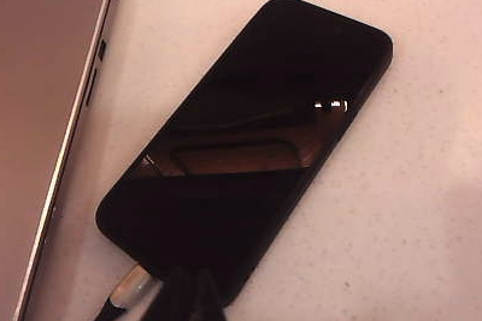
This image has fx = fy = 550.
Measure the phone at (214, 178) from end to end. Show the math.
Actual size ≈ 16.3 cm
Edges: (152, 273), (326, 10)
Apparent size = √((326 - 152)² + (273 - 10)²) = 315 px
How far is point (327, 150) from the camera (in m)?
0.26
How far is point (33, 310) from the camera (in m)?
0.25
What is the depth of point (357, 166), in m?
0.26
